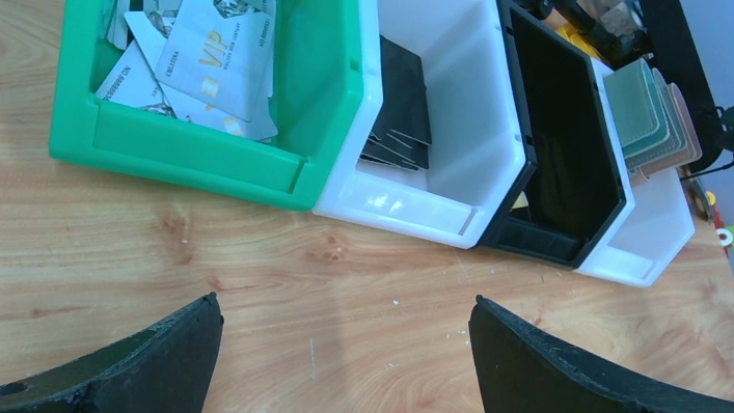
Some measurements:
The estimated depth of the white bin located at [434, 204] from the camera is 270 mm.
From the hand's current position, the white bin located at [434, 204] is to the right.
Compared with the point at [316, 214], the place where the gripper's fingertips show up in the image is lower.
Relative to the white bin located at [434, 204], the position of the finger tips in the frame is lower.
